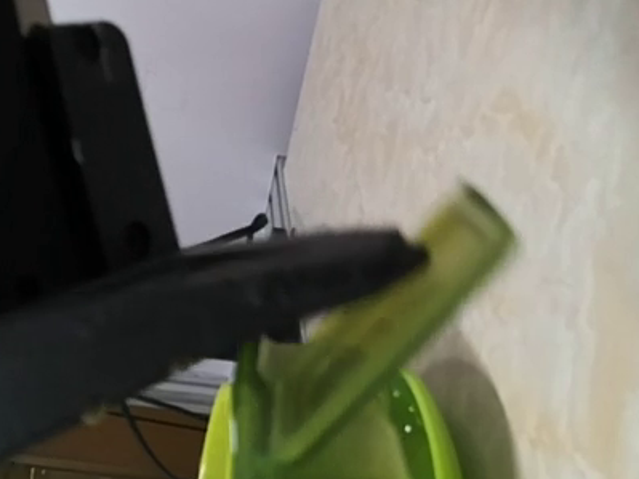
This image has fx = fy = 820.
<question>Estimate how far from the lens the surface at x=570, y=221 is. Report lengths in mm. Tell me briefly.</question>
<answer>Maybe 207 millimeters.</answer>
<question>distance camera the surface at x=7, y=20
Report lengths in mm. Tell me briefly.</question>
<answer>Looks like 151 millimeters.</answer>
<question>Please determine how far apart the surface at x=357, y=15 and the surface at x=7, y=20 are. Report lengths in mm. Tell me briefly.</question>
<answer>Best guess: 383 millimeters.</answer>
<question>Which is closer: the surface at x=162, y=439, the surface at x=263, y=106? Tell me briefly.</question>
<answer>Closer: the surface at x=263, y=106</answer>
<question>Seen from the camera, which is farther off, the surface at x=615, y=61 or the surface at x=378, y=289? Tell me briefly.</question>
<answer>Farther: the surface at x=615, y=61</answer>
